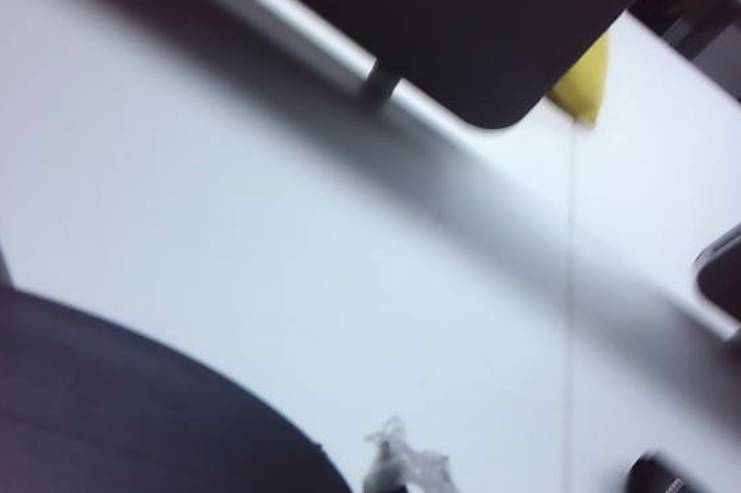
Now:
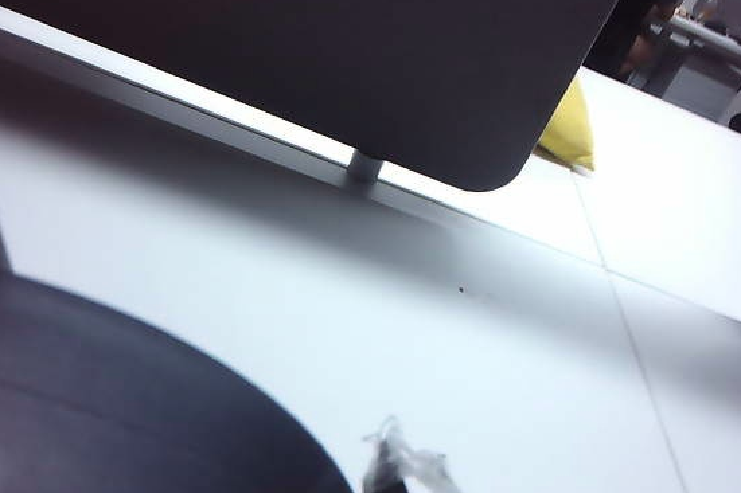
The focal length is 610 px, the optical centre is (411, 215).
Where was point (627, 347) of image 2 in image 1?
[565, 299]
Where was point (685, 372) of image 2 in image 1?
[607, 331]
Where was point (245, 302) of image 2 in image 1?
[250, 190]
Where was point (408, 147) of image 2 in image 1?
[429, 71]
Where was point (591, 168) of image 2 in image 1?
[593, 122]
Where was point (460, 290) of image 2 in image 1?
[437, 219]
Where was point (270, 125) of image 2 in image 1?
[303, 18]
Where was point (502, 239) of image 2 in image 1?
[487, 178]
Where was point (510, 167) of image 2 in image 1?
[512, 117]
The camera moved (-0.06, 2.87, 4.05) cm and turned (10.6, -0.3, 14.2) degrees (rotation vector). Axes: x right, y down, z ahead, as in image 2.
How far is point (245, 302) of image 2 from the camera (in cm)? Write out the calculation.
Same point in image 1: (250, 190)
Lens distortion: small
With the camera's turn undone = (250, 190) rotated by (-10.6, 0.3, -14.2) degrees = (264, 343)
Parallax in y = 343 - 302 = 41 px
Pixels from centre = 343 - 215 = 128 px
Depth = (focal length * move down - pixels from centre * move ahead) / parallax = (610 * 2.87 - 128 * 4.05) / 41 = (1750.7 - 518.4) / 41 = 1232.3 / 41 = 30.1 cm
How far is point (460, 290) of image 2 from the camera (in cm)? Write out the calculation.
Same point in image 1: (437, 219)
Lens distortion: small
With the camera's turn undone = (437, 219) rotated by (-10.6, 0.3, -14.2) degrees = (455, 325)
Parallax in y = 325 - 290 = 35 px
Pixels from centre = 325 - 215 = 110 px
Depth = (focal length * move down - pixels from centre * move ahead) / parallax = (610 * 2.87 - 110 * 4.05) / 35 = (1750.7 - 445.5) / 35 = 1305.2 / 35 = 37.3 cm
